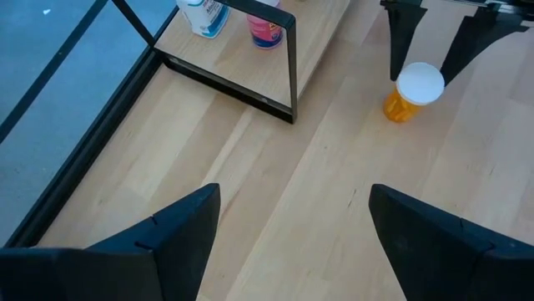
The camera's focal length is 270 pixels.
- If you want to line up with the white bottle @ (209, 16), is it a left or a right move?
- left
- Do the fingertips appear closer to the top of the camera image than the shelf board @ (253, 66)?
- no
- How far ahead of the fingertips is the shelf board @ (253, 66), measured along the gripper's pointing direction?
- approx. 23.9 centimeters
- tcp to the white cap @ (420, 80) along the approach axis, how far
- approx. 18.7 centimeters
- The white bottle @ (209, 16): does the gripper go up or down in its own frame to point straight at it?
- up
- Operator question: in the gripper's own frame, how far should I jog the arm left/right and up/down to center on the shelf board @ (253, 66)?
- 3.0 centimeters to the left, then 4.2 centimeters up
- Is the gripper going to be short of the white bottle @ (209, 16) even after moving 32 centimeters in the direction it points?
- no
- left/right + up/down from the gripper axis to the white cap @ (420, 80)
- 14.4 centimeters to the right, then 3.1 centimeters up
